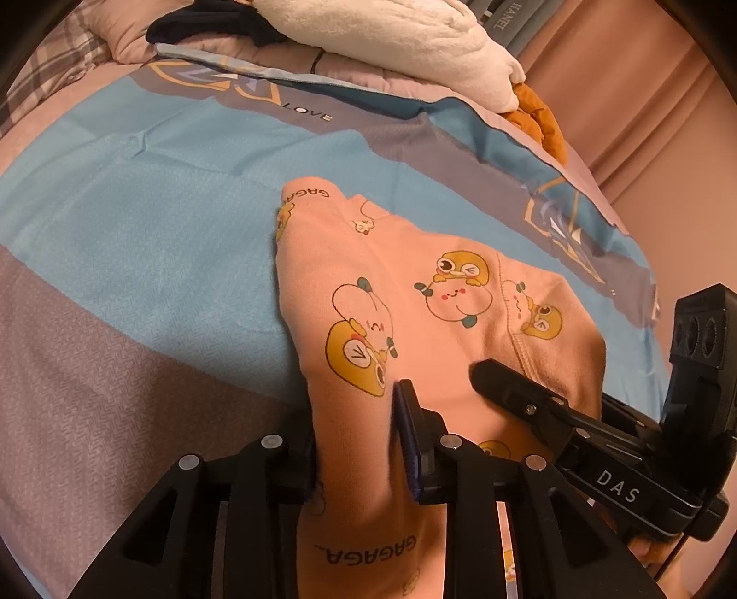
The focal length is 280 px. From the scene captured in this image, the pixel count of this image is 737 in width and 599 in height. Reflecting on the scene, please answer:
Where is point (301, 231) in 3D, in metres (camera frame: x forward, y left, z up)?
(0.112, 0.028, 0.035)

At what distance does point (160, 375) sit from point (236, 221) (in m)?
0.10

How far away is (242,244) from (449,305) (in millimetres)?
114

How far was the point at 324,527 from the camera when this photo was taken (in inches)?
2.63

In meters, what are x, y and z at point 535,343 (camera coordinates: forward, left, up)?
(0.125, -0.085, -0.014)

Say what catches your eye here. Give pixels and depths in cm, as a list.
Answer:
- orange plush toy (539, 120): 44.0 cm
- small pink garment (438, 286): 14.3 cm

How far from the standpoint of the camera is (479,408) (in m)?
0.12

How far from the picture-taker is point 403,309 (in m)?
0.13

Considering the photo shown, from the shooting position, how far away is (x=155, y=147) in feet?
0.48

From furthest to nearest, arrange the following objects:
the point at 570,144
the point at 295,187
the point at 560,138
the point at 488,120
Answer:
the point at 570,144 > the point at 560,138 > the point at 488,120 > the point at 295,187

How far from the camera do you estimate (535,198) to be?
38.2 centimetres

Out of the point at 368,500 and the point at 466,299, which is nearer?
the point at 368,500

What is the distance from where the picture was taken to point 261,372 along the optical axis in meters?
0.11

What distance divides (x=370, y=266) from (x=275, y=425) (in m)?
0.08

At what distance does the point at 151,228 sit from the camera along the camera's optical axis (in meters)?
0.12

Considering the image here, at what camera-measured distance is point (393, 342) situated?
0.11 meters

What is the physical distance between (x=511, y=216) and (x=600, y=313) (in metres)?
0.20

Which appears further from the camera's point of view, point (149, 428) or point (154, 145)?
point (154, 145)
